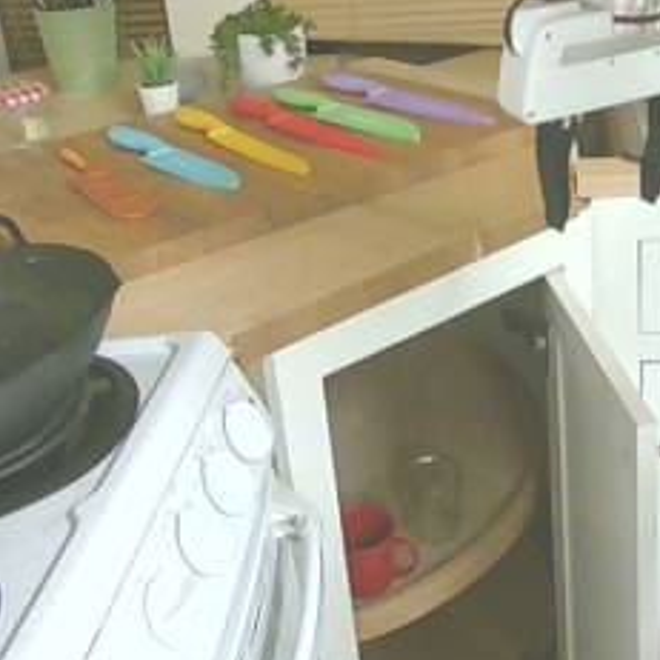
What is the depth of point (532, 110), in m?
0.800
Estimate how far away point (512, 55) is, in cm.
79.1
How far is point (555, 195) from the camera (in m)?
0.866
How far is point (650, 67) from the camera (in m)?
0.843
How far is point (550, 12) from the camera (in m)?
0.780
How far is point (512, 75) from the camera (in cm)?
79.4
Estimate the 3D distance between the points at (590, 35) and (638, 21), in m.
0.036
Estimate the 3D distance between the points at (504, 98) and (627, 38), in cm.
10.2
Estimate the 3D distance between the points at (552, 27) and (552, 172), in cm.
12.4
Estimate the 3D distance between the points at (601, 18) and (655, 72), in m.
0.075
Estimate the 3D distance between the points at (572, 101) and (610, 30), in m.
0.057
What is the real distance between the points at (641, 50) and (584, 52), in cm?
5.2
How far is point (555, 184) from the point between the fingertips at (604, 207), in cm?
6.3
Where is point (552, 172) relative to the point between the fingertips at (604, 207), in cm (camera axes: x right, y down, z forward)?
-4.5, -2.6, -4.5
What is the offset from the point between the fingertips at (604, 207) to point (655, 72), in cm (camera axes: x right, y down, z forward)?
3.2, -10.0, -5.3
